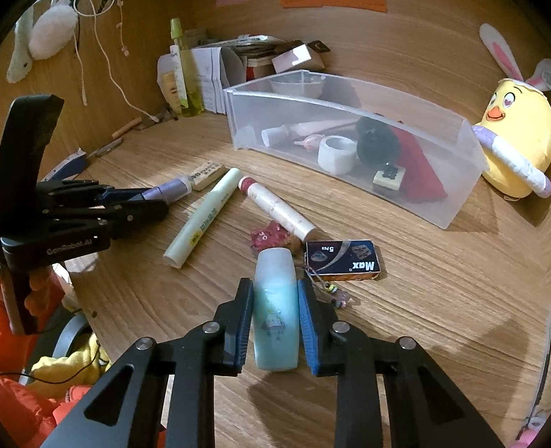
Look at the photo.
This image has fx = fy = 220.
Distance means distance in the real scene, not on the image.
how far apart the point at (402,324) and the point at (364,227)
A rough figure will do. 0.08 meters.
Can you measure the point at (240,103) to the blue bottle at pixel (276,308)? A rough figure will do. 0.20 meters.
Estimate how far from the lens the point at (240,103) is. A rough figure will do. 0.21 meters.
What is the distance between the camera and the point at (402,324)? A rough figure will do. 0.11 meters.
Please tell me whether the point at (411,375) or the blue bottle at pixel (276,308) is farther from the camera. The blue bottle at pixel (276,308).
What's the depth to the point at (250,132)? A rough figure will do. 0.23 meters.
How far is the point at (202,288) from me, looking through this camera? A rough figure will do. 0.14 meters.
